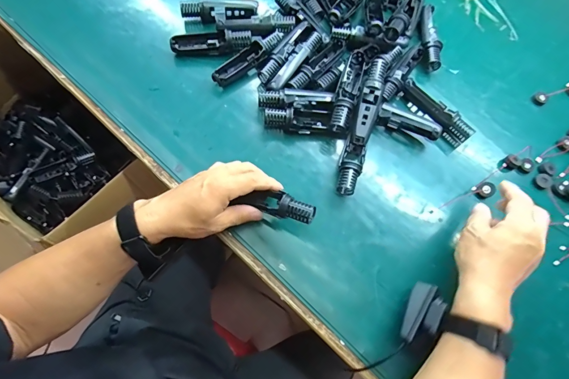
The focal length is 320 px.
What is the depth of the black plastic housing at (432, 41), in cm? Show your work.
Endpoints: (423, 7), (438, 69)
Real size: about 10.2 cm
Size in pixels = sqrt((438 - 423)^2 + (69 - 7)^2) = 64 px
Distance from the camera = focal length * real size / size in pixels = 320 * 10.2 / 64 = 51.0 cm
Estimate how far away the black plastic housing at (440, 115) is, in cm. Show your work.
Endpoints: (404, 84), (466, 140)
Real size: about 12.2 cm
Size in pixels = sqrt((466 - 404)^2 + (140 - 84)^2) = 84 px
Distance from the camera = focal length * real size / size in pixels = 320 * 12.2 / 84 = 46.5 cm
